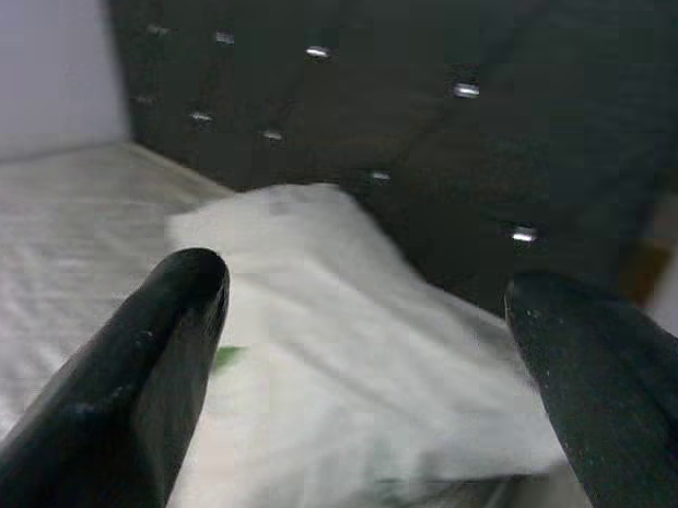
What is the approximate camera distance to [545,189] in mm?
584

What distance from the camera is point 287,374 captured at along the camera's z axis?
1.303 feet

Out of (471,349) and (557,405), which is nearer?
(557,405)

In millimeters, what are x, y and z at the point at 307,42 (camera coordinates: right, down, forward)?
(-54, -367, 771)

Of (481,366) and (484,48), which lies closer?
(481,366)

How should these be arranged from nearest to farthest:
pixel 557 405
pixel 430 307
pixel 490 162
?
pixel 557 405, pixel 430 307, pixel 490 162

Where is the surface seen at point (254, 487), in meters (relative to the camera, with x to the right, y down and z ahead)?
(-0.066, 0.184, 0.348)

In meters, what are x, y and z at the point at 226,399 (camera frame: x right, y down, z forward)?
(-0.098, 0.128, 0.391)

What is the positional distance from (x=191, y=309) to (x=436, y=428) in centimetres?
34.2

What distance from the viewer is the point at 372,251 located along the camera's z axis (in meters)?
0.565

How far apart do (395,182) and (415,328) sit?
36.2 centimetres

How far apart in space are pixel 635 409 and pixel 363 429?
1.087 ft

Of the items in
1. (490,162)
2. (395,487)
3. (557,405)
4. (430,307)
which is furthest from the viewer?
(490,162)

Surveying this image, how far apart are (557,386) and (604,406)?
0.048ft

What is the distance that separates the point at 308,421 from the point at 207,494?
9.6 centimetres

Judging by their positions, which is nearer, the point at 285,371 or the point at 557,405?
the point at 557,405

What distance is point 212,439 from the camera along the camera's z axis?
1.218ft

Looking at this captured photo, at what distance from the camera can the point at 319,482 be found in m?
0.354

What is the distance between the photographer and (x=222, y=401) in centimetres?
39.1

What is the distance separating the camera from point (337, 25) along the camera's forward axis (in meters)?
0.718

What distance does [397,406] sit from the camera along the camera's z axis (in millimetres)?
380

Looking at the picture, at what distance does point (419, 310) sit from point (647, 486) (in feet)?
1.348

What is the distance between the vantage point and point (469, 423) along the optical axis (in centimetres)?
37.9
